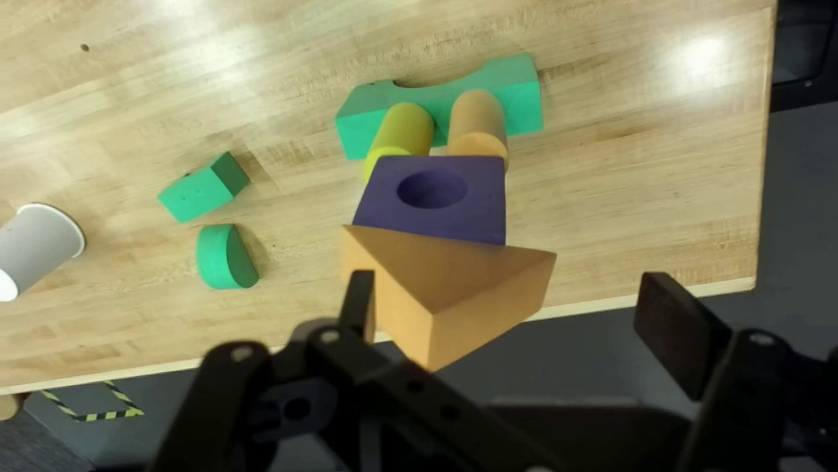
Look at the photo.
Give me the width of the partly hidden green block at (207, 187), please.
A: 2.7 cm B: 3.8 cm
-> B
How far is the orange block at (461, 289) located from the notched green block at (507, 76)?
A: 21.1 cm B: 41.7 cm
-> A
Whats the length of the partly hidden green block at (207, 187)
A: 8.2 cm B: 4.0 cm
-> A
